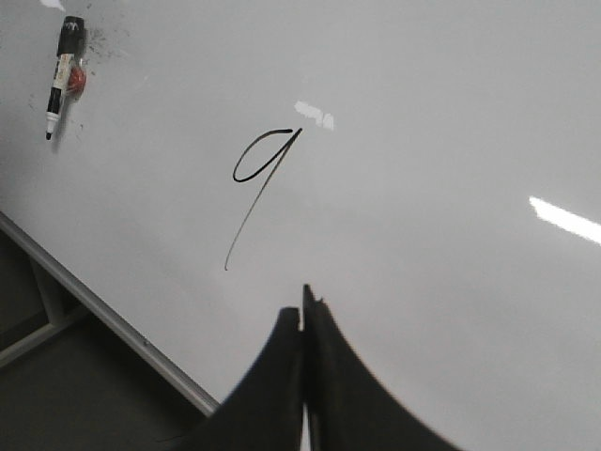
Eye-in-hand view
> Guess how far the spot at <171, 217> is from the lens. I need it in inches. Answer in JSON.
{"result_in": 18.4}
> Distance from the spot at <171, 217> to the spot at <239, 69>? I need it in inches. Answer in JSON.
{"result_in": 6.3}
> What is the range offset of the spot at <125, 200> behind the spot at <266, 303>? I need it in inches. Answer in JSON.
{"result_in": 3.4}
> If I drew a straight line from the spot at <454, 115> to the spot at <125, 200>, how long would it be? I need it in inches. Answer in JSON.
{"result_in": 13.5}
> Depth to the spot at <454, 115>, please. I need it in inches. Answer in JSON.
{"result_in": 13.5}
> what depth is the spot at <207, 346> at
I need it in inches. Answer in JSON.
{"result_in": 17.3}
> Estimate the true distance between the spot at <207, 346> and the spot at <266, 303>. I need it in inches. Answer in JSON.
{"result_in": 3.1}
